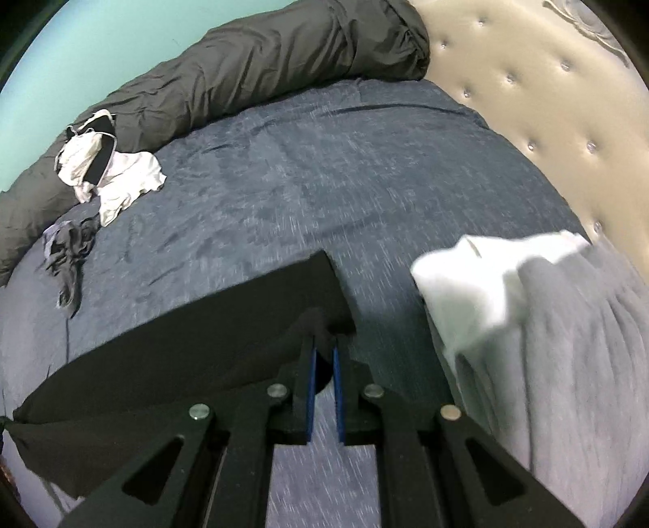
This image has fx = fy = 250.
Input: whats closer to the camera the surface at 422,458 or the surface at 527,202
A. the surface at 422,458 B. the surface at 527,202
Output: A
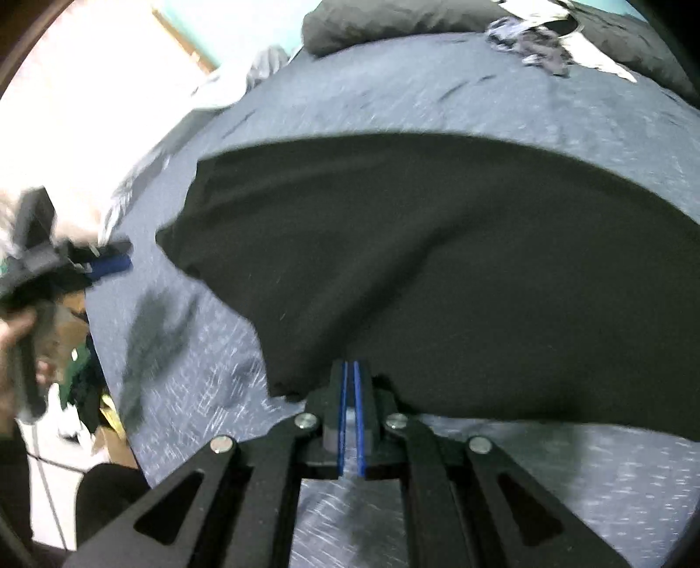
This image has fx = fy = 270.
Input: whats closer to the camera the surface at 564,188 or the surface at 195,342
A. the surface at 564,188 B. the surface at 195,342
Output: A
